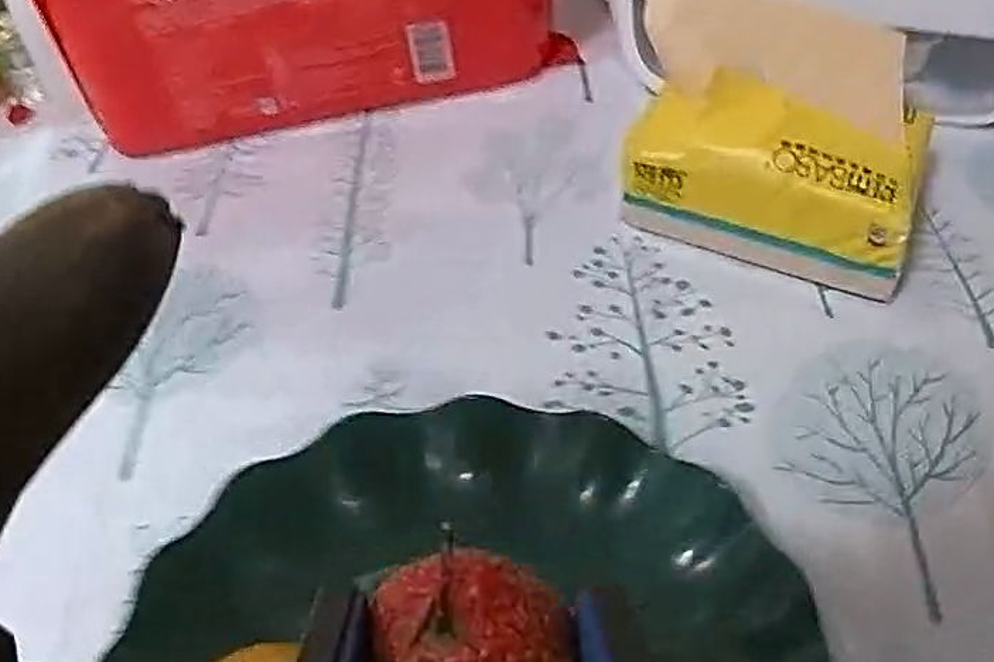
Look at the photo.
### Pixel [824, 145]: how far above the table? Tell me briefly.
Its height is 5.8 centimeters.

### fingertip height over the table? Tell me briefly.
I'd estimate 15.5 centimeters.

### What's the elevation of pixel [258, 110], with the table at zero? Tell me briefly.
It's 2.0 centimeters up.

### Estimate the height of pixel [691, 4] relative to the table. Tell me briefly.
It's 8.9 centimeters up.

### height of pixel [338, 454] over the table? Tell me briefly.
It's 2.3 centimeters up.

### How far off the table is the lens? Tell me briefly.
The camera is at 27.8 centimeters.

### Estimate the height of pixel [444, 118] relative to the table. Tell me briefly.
It's 0.0 centimeters up.

